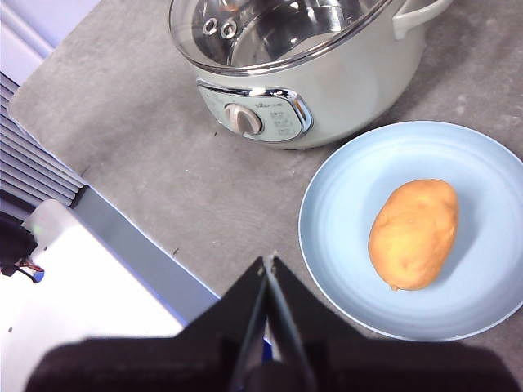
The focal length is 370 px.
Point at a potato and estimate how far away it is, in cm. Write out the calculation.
Location: (414, 228)
Edges: (388, 283), (440, 180)
Apparent size = √((440 - 388)² + (283 - 180)²) = 115 px
Actual size ≈ 9.2 cm
Depth = focal length × actual size / apparent size = 370 × 9.2 / 115 = 29.6 cm
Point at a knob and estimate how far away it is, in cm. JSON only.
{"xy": [243, 122], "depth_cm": 35.0}
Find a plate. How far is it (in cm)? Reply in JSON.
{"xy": [476, 291], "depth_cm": 29.5}
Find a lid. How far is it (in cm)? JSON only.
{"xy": [240, 37], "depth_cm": 43.7}
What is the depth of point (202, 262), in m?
0.399
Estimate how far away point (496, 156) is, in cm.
32.4
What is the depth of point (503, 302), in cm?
27.8
